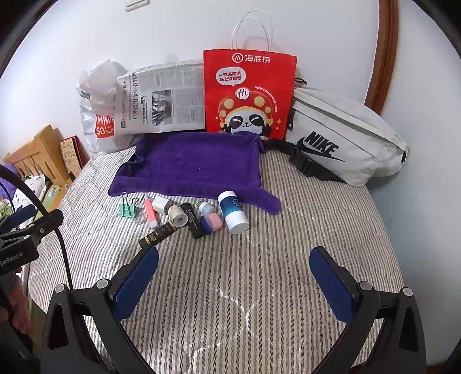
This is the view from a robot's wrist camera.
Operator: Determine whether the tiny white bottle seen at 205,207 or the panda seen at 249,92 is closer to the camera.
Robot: the tiny white bottle
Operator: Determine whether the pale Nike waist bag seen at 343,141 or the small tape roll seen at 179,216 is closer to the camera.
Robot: the small tape roll
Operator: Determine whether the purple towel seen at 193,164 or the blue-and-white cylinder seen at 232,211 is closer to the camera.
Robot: the blue-and-white cylinder
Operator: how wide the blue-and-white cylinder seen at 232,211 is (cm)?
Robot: approximately 3.5cm
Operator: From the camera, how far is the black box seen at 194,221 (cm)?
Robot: approximately 31.5cm
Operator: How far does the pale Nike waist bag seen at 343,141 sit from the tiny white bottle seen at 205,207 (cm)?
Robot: approximately 35.1cm
